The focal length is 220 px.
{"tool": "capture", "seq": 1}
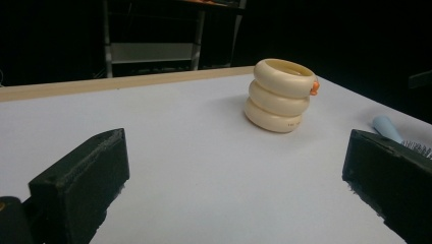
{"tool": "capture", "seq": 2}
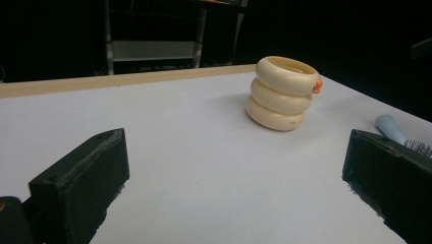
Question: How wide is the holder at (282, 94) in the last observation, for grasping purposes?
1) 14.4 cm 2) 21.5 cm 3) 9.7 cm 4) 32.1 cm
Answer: 3

